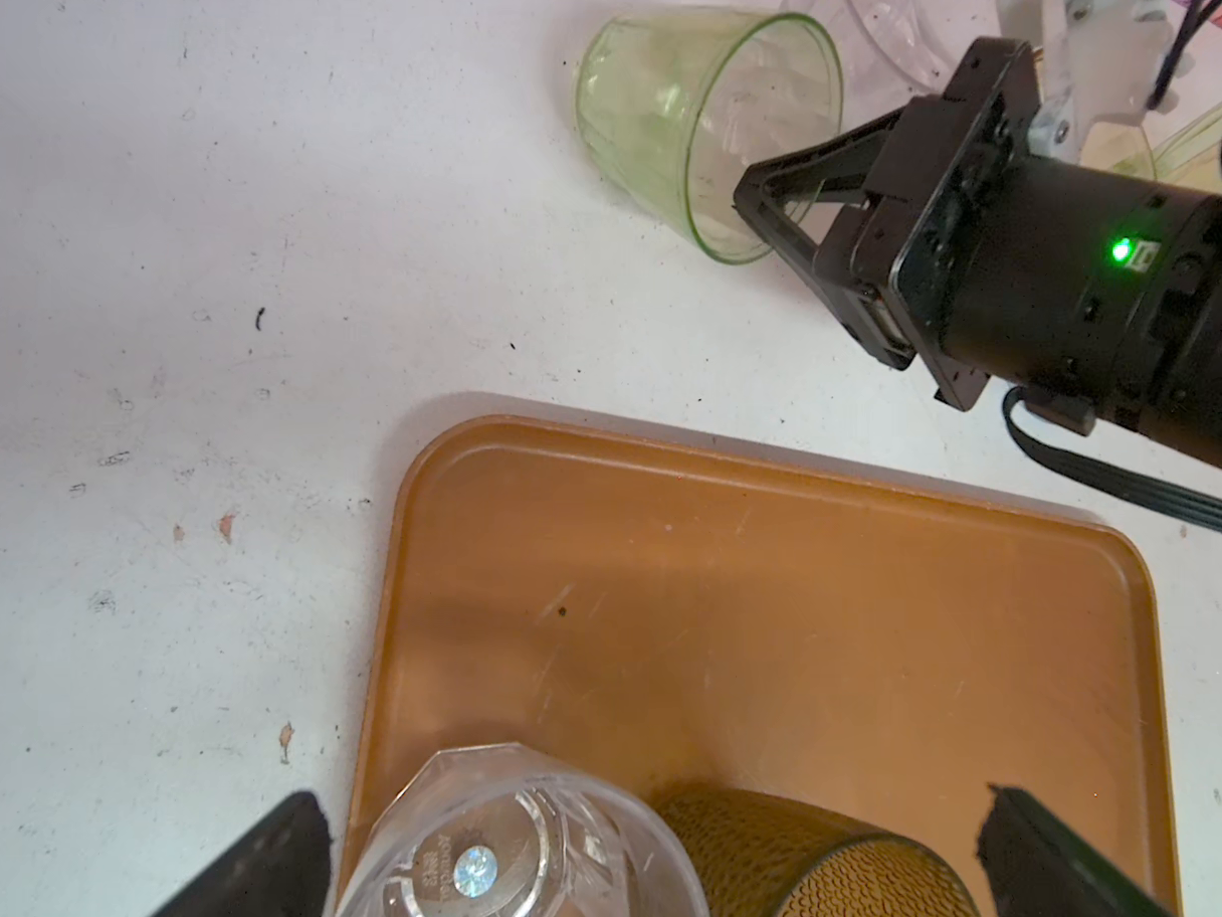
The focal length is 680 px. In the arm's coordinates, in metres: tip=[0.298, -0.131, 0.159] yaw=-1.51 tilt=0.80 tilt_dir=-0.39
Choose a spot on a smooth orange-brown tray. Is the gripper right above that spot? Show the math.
Smooth orange-brown tray: pixel (665, 613)
Where the gripper would land: (466, 718)
Offset right in the picture ≈ 0.072 m
Offset up in the picture ≈ 0.032 m
Picture right, in the arm's axes = (cos(yaw), sin(yaw)) = (cos(-1.51), sin(-1.51)) = (0.061, -0.998)
Picture up, in the arm's axes = (-sin(yaw), cos(yaw)) = (0.998, 0.061)
Move = offset right * picture right + offset up * picture up = 0.072 * (0.061, -0.998) + 0.032 * (0.998, 0.061) = (0.036, -0.070) m
Goal = tip + move = (0.298, -0.131) + (0.036, -0.070) = (0.334, -0.201) m
Length of the move = sqrt(0.036^2 + (-0.070)^2) = 0.079 m
Lined up (within 0.02 m)? 0.079 >= 0.02, so no
